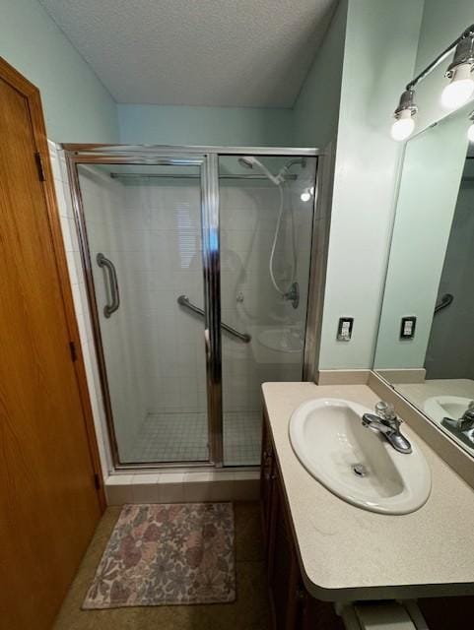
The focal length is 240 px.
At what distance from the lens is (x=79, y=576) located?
1191 mm

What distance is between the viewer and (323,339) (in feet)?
4.10

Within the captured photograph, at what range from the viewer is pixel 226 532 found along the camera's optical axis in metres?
1.38

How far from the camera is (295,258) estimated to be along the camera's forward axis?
169 centimetres

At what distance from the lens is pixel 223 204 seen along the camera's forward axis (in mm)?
1764

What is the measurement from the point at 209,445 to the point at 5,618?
3.38 ft

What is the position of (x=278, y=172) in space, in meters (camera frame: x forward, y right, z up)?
(1.52, 0.26, 0.89)

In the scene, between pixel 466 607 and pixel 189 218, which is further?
pixel 189 218

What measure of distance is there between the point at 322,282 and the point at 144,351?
5.21 ft

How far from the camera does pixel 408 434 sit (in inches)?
36.8

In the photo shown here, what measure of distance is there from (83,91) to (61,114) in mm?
310

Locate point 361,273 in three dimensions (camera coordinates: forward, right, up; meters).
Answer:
(1.17, 0.60, 0.20)

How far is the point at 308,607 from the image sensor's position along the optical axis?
2.04 ft

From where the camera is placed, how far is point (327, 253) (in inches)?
45.3

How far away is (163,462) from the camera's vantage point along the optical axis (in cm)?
163

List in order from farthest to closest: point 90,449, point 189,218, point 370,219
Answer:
point 189,218 → point 90,449 → point 370,219

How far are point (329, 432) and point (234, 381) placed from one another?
1114 millimetres

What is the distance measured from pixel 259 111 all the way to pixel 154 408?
2.53 metres

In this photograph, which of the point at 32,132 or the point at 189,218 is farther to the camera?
the point at 189,218

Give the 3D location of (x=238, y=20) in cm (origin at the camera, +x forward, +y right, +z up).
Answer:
(106, 1, 129)

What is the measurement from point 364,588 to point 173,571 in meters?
1.15

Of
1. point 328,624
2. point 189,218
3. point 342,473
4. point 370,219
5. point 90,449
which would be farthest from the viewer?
point 189,218

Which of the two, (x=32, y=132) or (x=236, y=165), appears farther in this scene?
(x=236, y=165)
